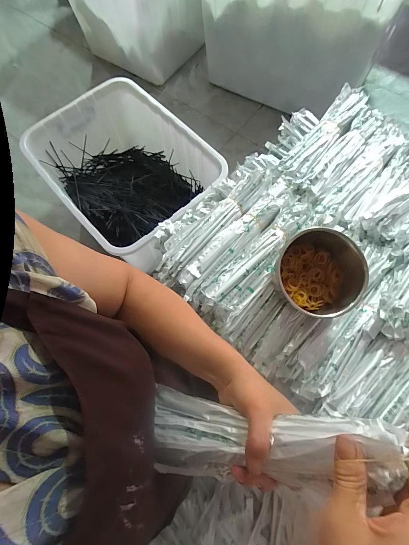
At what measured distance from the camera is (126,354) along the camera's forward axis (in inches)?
10.01

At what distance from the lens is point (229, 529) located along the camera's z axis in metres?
0.838

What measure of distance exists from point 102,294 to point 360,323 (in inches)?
16.02

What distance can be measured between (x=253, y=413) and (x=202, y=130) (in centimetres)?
161.2

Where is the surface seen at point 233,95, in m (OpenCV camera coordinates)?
(0.183, -1.109, 1.786)

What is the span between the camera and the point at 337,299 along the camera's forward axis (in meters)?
0.458

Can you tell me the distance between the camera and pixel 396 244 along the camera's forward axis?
1.645 feet

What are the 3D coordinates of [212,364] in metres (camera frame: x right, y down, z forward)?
(0.008, 0.102, 0.316)

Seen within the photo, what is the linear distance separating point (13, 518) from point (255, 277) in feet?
1.386

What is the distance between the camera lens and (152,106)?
1.142 meters

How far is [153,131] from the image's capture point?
1.252 meters

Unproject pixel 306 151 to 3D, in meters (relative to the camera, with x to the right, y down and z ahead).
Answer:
(0.207, -0.247, 0.579)

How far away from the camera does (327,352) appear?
464mm

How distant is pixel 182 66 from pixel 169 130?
0.960m

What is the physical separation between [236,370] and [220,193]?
42.3 centimetres

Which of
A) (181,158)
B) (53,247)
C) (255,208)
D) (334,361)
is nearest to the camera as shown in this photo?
(53,247)

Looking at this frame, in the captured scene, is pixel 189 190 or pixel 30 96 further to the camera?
pixel 30 96

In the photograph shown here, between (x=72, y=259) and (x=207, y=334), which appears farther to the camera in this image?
(x=207, y=334)

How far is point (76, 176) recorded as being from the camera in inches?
51.04

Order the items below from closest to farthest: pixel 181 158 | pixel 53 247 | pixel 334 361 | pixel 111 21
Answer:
pixel 53 247 → pixel 334 361 → pixel 181 158 → pixel 111 21

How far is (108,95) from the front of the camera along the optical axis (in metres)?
1.181

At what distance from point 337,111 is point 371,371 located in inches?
20.64

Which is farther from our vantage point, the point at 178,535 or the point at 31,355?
the point at 178,535
